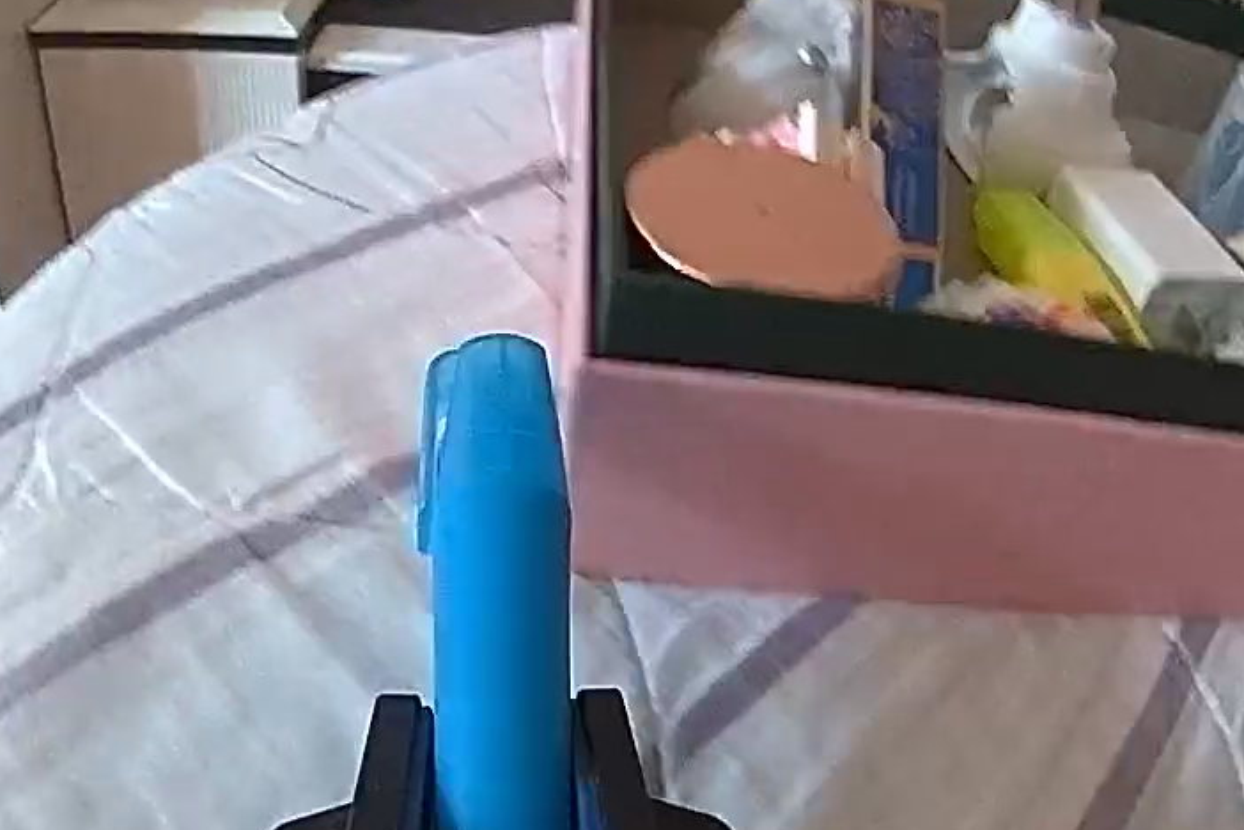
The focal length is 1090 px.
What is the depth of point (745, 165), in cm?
17.1
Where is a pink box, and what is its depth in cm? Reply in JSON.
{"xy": [1097, 506], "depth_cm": 16.0}
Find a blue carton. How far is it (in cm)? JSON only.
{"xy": [906, 133], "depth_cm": 21.8}
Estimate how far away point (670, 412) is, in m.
0.155
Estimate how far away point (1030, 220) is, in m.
0.236
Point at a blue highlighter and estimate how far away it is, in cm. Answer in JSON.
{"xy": [498, 701], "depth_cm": 9.5}
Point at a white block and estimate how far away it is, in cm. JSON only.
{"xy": [1150, 231], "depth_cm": 23.2}
